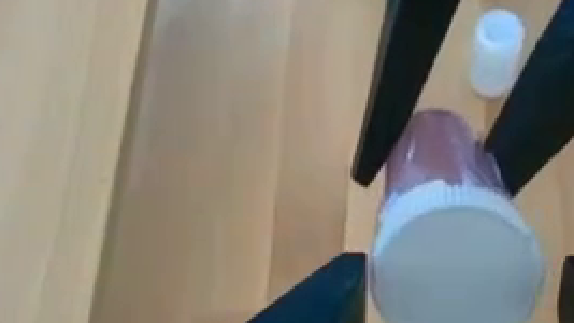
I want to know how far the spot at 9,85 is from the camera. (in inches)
14.3 in
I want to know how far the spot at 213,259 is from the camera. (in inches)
18.2 in
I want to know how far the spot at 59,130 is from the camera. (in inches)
13.7 in
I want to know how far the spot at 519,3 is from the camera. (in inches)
19.6 in
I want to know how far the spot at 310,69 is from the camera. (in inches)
19.9 in
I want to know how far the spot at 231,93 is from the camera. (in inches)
20.0 in
